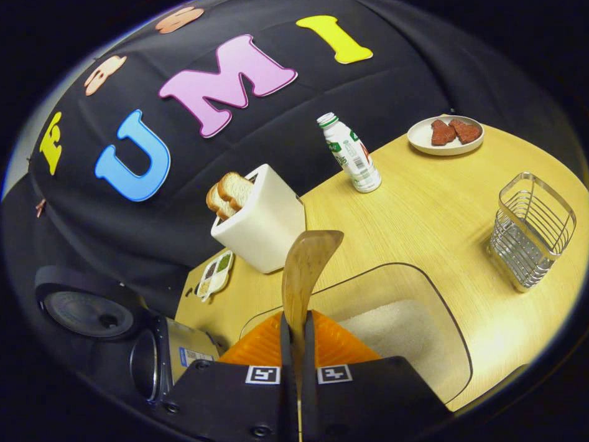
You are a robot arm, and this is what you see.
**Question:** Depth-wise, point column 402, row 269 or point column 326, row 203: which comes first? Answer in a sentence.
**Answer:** Point column 402, row 269 is closer.

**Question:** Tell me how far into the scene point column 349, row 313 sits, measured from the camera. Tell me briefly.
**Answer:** Maybe 9.7 in.

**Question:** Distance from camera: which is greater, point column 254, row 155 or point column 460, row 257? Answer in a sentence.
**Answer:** I'd go with point column 254, row 155.

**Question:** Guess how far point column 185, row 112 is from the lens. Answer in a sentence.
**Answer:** That's 18.5 in.

